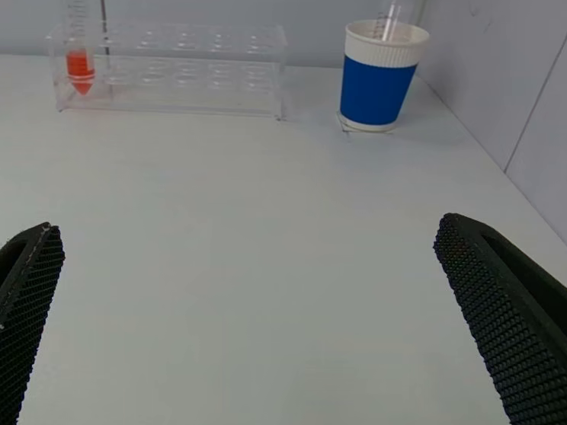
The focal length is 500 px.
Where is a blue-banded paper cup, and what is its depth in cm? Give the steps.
Location: (381, 60)
Endpoints: (379, 131), (386, 41)
Span in pixels = √((386 - 379)² + (131 - 41)²) = 90 px
Physical span ≈ 8.9 cm
Depth = focal length · physical span / span in pixels = 500 · 8.9 / 90 = 49.4 cm
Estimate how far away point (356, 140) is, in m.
0.48
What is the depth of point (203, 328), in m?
0.29
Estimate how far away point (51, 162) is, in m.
0.43
